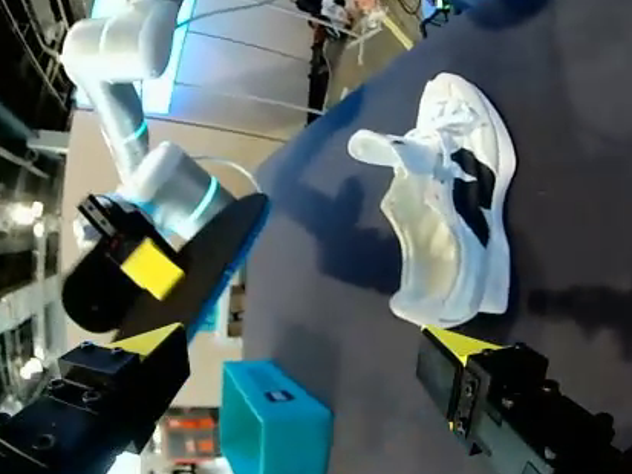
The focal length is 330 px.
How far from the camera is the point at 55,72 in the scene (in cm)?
400.4

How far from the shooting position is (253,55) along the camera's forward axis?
2.264m

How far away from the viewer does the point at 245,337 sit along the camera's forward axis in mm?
1118

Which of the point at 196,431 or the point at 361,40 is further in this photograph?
the point at 196,431

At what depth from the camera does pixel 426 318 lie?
0.276m

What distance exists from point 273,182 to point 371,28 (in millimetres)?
1639

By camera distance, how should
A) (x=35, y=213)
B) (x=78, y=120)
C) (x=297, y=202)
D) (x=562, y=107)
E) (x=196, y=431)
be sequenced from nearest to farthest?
1. (x=562, y=107)
2. (x=297, y=202)
3. (x=78, y=120)
4. (x=196, y=431)
5. (x=35, y=213)

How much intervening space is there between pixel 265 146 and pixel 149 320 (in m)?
2.348

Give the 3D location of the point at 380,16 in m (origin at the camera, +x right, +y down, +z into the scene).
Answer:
(0.452, -1.471, 1.776)

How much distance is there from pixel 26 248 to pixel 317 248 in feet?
23.320

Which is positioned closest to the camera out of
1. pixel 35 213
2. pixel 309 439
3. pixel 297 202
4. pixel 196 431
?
pixel 309 439

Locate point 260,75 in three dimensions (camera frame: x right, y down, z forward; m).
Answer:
(-0.432, -1.274, 2.311)

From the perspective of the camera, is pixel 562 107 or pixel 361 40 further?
pixel 361 40

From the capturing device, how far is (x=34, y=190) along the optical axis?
15.259 ft

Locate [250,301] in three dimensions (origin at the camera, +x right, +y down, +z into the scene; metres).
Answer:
(-0.230, 0.232, 1.115)

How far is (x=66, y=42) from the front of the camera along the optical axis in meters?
0.324

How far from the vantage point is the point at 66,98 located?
4377 millimetres

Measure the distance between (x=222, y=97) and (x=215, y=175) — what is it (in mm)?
600

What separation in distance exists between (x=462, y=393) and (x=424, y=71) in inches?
18.63

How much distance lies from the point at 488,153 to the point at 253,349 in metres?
0.958

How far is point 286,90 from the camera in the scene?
7.965ft

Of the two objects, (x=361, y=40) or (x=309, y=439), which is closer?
(x=309, y=439)

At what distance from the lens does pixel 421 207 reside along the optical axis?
1.116 feet
